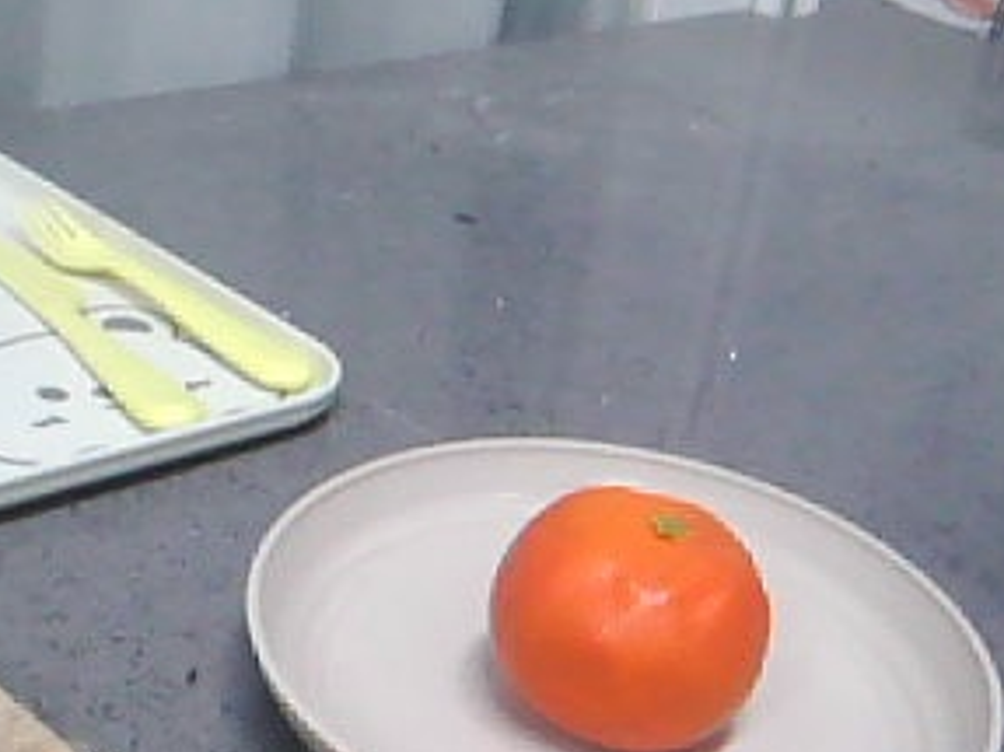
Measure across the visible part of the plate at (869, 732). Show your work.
Actual span ≈ 19.4 cm
Edge pixels: (249, 626), (1003, 716)
Span in pixels = √((1003 - 249)² + (716 - 626)²) = 759 px
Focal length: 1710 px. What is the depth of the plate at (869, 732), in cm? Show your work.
Distance from the camera = focal length · actual span / span in pixels = 1710 · 19.4 / 759 = 43.7 cm
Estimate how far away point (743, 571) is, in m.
0.432
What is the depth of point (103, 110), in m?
0.825
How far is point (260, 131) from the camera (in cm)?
83.6
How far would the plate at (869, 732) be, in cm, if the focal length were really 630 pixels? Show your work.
Distance from the camera = focal length · actual span / span in pixels = 630 · 19.4 / 759 = 16.1 cm
